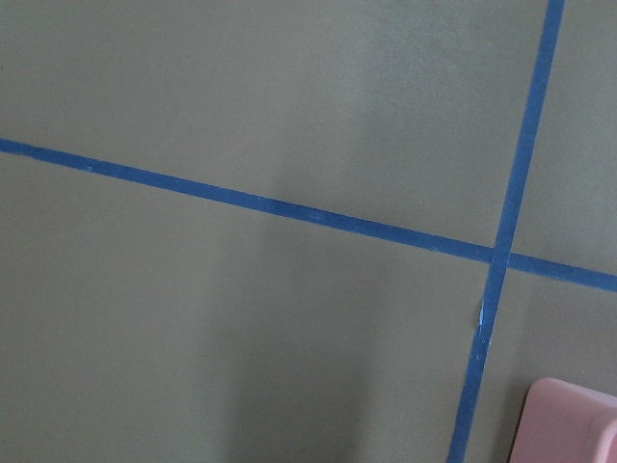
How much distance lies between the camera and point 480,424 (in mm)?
275

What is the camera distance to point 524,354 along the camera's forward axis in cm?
27.4

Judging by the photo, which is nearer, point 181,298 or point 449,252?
point 449,252

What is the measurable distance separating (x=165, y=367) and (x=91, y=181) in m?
0.141

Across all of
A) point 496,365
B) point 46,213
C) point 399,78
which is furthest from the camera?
point 46,213

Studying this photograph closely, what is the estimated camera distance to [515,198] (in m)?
0.281

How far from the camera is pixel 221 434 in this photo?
0.963 ft

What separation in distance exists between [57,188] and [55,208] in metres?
0.015

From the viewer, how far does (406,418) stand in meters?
0.280

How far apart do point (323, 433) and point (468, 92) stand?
240 millimetres

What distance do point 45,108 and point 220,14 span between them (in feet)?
0.478

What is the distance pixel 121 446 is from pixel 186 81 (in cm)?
25.5

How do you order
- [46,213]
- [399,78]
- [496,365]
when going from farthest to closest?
[46,213]
[399,78]
[496,365]

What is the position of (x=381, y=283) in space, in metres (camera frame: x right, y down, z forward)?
(0.046, 0.034, 0.288)

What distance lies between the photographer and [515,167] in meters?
0.283

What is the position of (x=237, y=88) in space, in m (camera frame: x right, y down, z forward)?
(-0.050, -0.099, 0.310)

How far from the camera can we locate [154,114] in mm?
316

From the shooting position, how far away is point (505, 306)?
27.8 cm

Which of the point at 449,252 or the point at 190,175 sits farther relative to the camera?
the point at 190,175

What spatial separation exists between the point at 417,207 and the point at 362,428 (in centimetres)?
14.5

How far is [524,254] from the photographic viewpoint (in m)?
0.278

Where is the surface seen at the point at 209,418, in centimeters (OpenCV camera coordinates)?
(-6.6, 12.5, 29.5)

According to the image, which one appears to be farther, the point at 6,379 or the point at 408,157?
the point at 6,379
